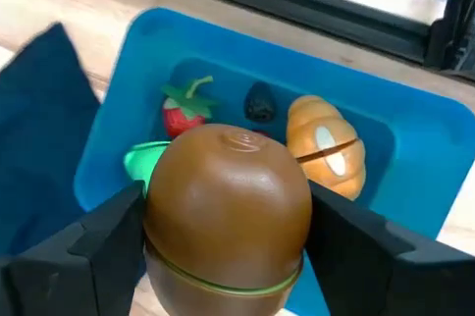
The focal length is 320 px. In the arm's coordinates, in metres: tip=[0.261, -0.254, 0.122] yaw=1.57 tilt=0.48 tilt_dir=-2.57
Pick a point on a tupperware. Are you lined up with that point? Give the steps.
Tupperware: at (435, 139)
Spot straight below the gripper: (226, 195)
Error right in the image ≈ 0.105 m
Error up in the image ≈ 0.023 m
Image right, in the arm's axes = (cos(yaw), sin(yaw)) = (cos(1.57), sin(1.57)) = (0.001, 1.000)
Image up, in the arm's axes = (-sin(yaw), cos(yaw)) = (-1.000, 0.001)
Move = error right × image right + error up × image up = 0.105 × (0.001, 1.000) + 0.023 × (-1.000, 0.001) = (-0.023, 0.105) m
Goal = tip + move = (0.261, -0.254) + (-0.023, 0.105) = (0.238, -0.149) m
Distance to move = √((-0.023)² + 0.105²) = 0.107 m
Lined up (within 0.02 m)? 0.107 ≥ 0.02, so no
